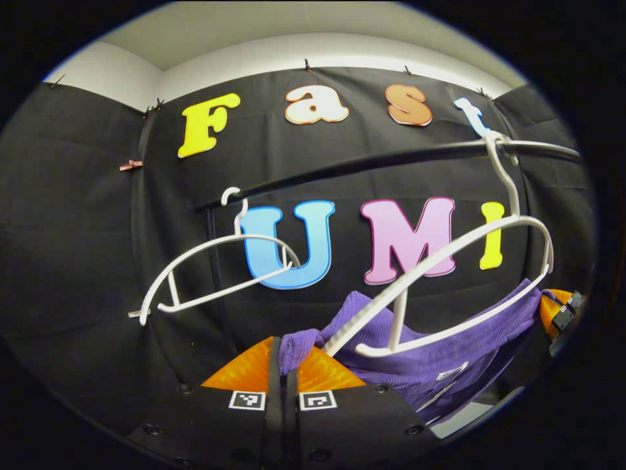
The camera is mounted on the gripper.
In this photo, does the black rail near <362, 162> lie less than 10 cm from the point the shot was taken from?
No.
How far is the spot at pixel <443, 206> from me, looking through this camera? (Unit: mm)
From the lens, the spot at pixel <443, 206> is about 627 mm away.
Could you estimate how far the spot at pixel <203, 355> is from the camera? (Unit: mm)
Measured from the camera, the spot at pixel <203, 355> is 714 mm away.
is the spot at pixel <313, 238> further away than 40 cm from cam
Yes.
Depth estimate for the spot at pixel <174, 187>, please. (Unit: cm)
Along the camera's viewing axis, the spot at pixel <174, 187> is 67.8 cm out.
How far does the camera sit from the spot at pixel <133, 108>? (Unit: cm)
From where the picture was taken, the spot at pixel <133, 108> is about 55.8 cm away.
